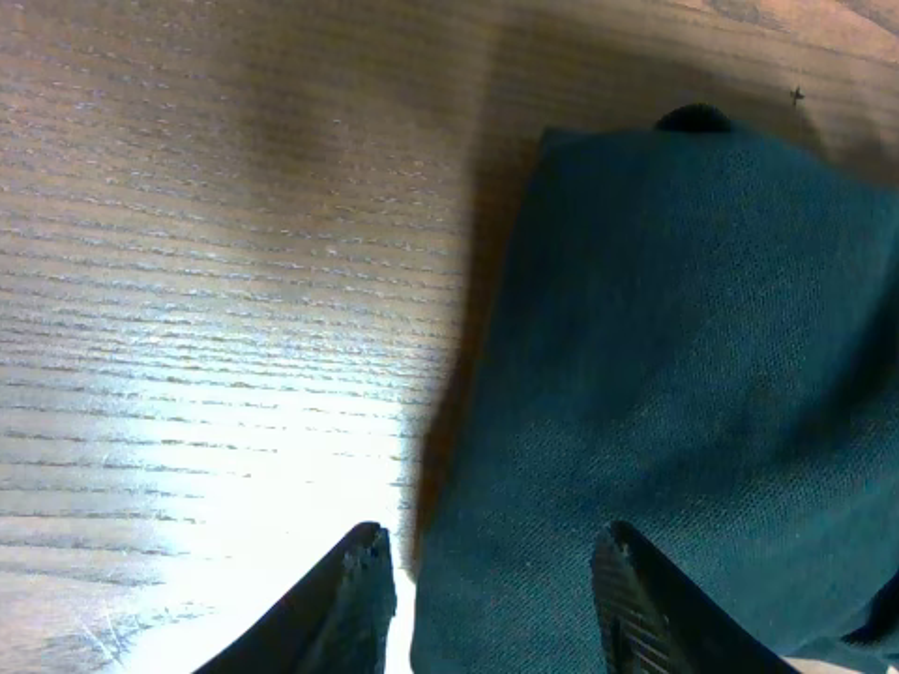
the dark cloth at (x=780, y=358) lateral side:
Right.
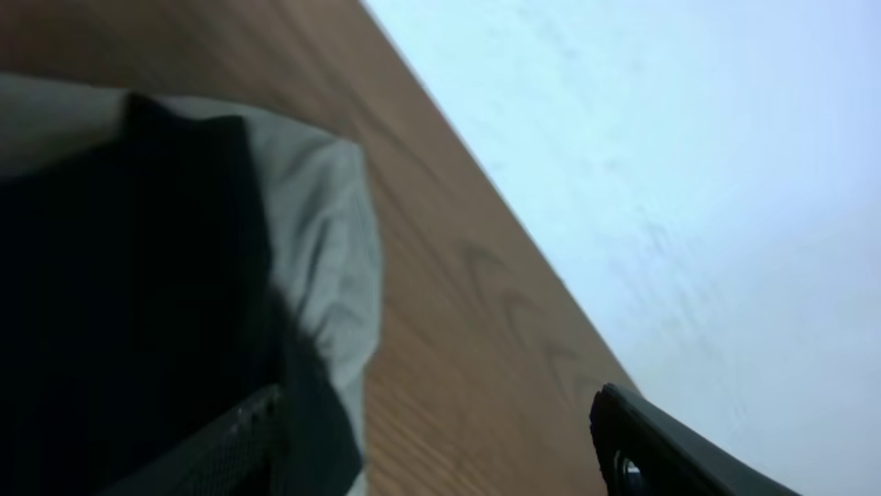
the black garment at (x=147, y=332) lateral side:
Left.
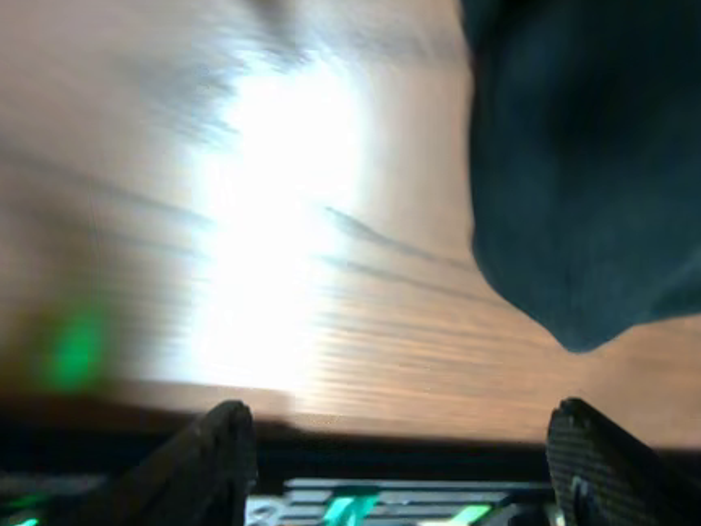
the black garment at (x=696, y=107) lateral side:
Right.
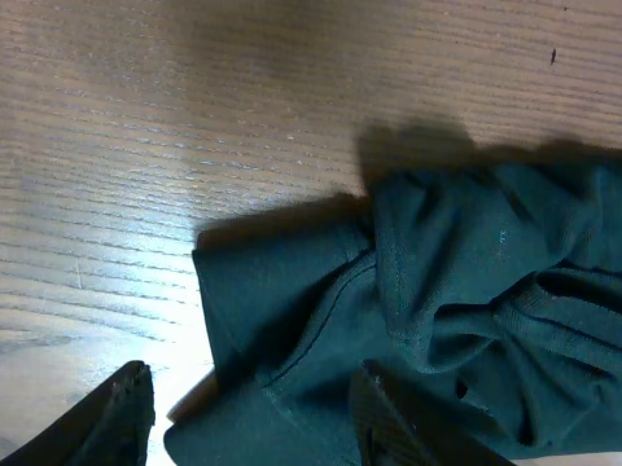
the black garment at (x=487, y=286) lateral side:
Right.
